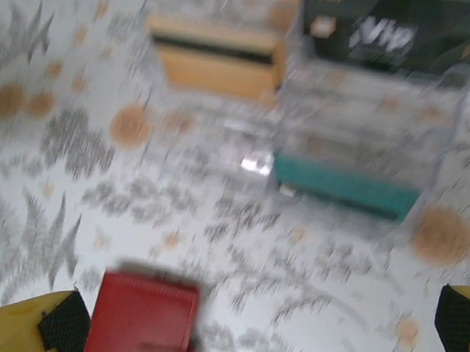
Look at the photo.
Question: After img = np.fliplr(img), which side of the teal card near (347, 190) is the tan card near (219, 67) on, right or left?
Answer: right

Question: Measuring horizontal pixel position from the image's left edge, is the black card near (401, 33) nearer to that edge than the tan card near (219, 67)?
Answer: no

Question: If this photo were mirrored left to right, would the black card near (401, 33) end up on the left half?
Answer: yes

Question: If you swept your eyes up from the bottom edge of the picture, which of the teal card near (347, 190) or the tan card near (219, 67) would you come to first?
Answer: the teal card

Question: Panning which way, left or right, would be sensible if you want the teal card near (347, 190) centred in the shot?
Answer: right

